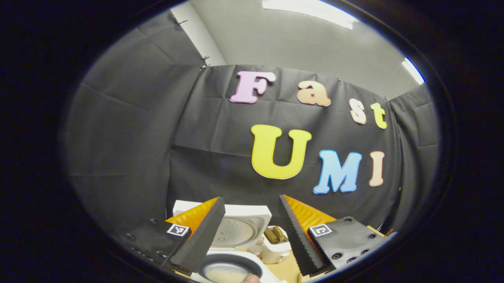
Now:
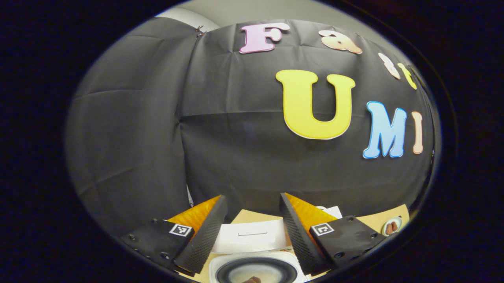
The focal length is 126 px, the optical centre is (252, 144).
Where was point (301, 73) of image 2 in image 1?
[270, 128]
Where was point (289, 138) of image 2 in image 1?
[254, 175]
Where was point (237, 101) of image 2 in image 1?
[219, 143]
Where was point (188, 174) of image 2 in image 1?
[168, 192]
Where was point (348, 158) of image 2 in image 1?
[300, 192]
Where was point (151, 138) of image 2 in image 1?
[147, 155]
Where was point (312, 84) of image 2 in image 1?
[277, 138]
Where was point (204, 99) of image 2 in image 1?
[195, 135]
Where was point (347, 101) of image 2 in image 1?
[301, 152]
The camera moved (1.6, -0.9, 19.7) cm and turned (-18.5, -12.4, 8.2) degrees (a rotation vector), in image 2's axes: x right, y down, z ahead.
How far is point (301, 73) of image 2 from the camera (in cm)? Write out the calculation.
Same point in image 1: (270, 128)
Lens distortion: too large to triangulate
Depth by eye ≈ 44.2 cm
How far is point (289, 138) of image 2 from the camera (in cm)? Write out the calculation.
Same point in image 1: (254, 175)
Lens distortion: too large to triangulate
Depth by eye ≈ 51.5 cm
